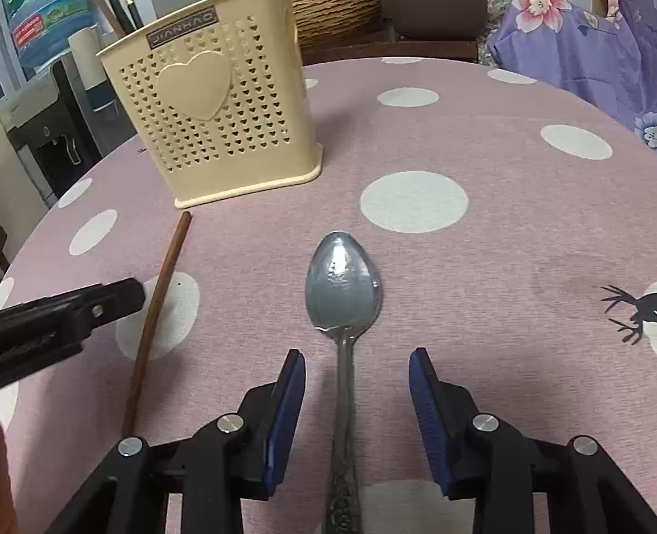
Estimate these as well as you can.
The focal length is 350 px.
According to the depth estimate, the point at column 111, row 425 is 15 cm from the camera.
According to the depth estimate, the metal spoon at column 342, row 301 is 16 cm from the camera.
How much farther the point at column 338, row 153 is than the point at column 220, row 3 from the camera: 13 cm.
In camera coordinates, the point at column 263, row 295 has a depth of 19 cm.
